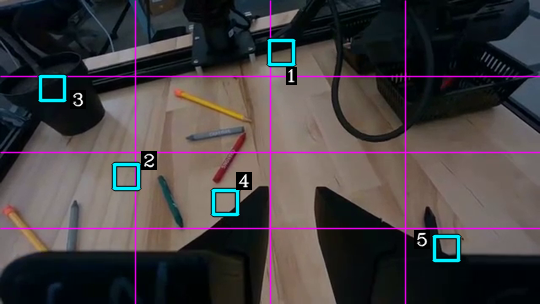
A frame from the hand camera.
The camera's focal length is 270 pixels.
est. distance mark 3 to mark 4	12.3in.
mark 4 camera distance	12.7in.
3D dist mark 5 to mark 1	17.2in.
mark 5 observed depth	9.9in.
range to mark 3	15.4in.
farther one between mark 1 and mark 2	Mark 1.
